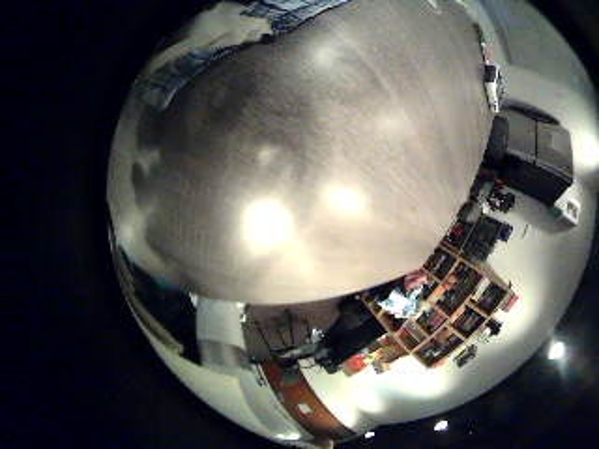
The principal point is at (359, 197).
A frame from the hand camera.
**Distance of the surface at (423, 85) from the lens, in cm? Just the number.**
15.1

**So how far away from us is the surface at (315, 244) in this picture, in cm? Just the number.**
15.4

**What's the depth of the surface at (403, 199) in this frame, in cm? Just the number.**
21.6

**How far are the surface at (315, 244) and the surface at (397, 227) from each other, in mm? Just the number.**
145

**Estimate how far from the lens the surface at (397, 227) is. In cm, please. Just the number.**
23.9

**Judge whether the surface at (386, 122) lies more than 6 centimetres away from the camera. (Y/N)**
Y

